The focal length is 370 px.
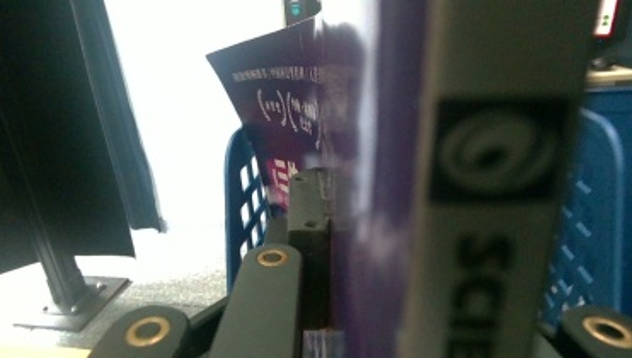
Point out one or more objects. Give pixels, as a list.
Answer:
- book (421, 184)

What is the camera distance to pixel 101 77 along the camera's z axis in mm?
1536

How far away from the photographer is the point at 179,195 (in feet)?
6.145

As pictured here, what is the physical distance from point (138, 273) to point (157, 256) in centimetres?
13.3

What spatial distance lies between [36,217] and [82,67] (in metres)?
0.575

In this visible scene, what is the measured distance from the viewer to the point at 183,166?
5.915 ft

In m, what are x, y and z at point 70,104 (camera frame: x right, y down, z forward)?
(-0.822, -0.249, 1.206)

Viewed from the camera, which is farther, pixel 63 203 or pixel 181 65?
pixel 181 65

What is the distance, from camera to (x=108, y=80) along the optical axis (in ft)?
5.143

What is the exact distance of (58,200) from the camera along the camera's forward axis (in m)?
1.343

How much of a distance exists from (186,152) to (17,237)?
2.426 ft

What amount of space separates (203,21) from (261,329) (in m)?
1.701

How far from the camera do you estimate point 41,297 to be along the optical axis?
1.453m

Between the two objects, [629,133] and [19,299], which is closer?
[629,133]

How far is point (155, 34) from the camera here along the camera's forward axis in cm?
157.8

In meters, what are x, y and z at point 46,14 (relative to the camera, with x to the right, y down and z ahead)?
(-0.829, -0.507, 1.102)

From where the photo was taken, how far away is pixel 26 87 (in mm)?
1183
